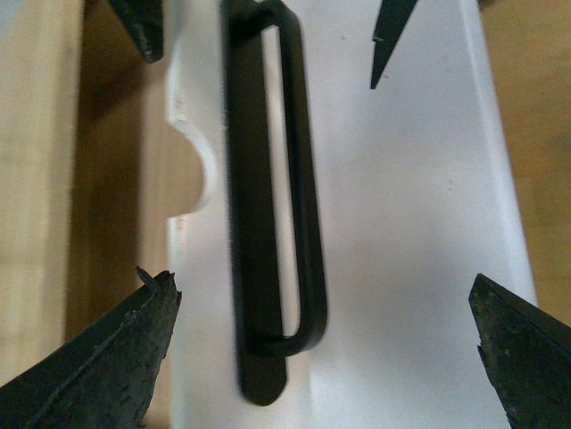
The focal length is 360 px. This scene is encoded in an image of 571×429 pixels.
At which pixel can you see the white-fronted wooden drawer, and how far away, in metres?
(391, 222), 0.310 metres

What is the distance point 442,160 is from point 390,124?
61 millimetres

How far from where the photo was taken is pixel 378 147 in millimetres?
328

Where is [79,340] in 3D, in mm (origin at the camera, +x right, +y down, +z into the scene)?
(-41, 24, 71)

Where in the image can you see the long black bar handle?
(268, 206)

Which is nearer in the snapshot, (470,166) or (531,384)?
(531,384)

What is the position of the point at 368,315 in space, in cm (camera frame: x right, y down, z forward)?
(7.3, 8.4, 31.1)

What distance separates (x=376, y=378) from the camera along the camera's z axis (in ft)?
0.983

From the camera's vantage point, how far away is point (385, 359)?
11.65 inches

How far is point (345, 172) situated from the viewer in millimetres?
347

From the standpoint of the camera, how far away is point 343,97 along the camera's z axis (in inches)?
14.21

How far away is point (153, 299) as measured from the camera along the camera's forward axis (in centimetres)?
8.6

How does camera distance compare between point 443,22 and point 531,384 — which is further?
point 443,22

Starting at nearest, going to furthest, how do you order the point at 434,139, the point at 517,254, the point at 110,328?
1. the point at 110,328
2. the point at 517,254
3. the point at 434,139

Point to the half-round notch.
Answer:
(192, 170)

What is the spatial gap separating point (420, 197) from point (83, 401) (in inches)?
11.05

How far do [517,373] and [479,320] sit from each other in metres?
0.016

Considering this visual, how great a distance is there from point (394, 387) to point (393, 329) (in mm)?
46

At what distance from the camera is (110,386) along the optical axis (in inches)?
2.84

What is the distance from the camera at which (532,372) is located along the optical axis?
0.078 m
